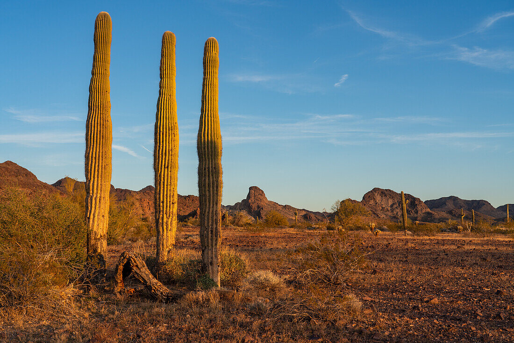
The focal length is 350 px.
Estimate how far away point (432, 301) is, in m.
7.70
